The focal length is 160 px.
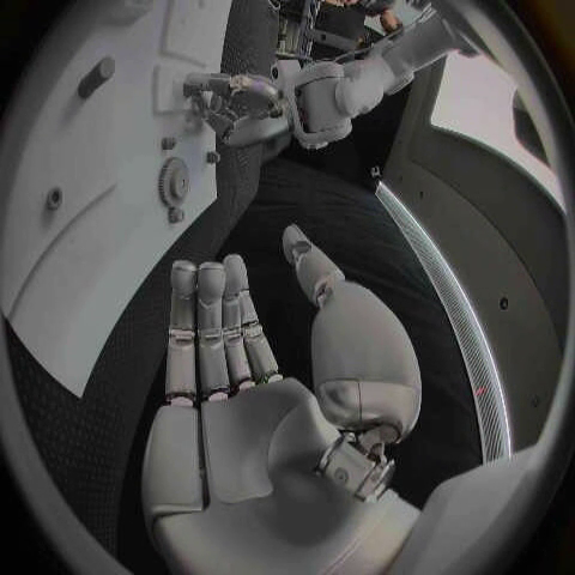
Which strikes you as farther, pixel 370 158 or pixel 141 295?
pixel 370 158

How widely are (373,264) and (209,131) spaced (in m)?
0.918

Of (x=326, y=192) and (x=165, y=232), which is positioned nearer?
(x=165, y=232)

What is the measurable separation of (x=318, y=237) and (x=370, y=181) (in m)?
1.098

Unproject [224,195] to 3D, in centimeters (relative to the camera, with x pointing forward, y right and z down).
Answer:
(37.4, -14.7, -18.5)

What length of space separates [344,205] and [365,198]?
1.291ft

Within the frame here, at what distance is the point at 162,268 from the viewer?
8.78 inches

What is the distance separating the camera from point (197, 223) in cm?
29.3

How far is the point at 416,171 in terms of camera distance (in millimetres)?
1081

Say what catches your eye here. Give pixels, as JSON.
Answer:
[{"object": "palm", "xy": [258, 431]}]

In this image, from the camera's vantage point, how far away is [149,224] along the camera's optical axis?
0.562 feet

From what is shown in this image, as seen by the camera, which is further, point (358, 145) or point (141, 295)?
point (358, 145)

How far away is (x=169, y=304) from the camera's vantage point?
24.7cm

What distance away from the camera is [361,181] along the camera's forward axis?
1.404 m

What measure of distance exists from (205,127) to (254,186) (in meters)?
0.351

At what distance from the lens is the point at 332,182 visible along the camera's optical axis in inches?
50.42

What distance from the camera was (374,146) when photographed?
118.9cm

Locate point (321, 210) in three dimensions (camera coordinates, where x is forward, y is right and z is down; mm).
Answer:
(1007, 259, -404)
